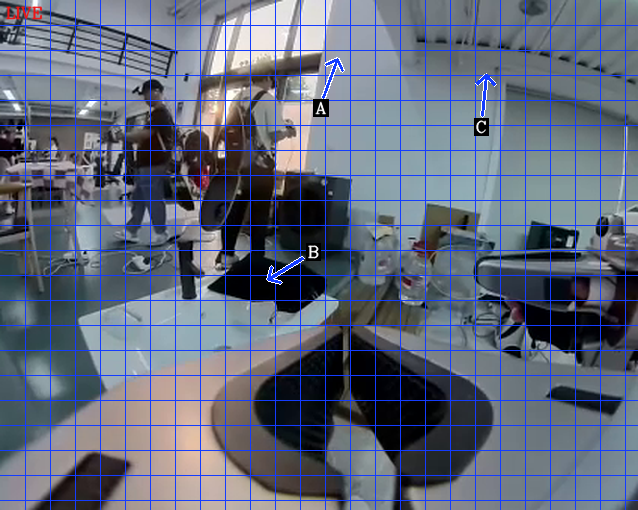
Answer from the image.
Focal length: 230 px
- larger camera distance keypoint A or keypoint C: Keypoint A
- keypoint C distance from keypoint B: 3.04m
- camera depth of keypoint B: 0.77m
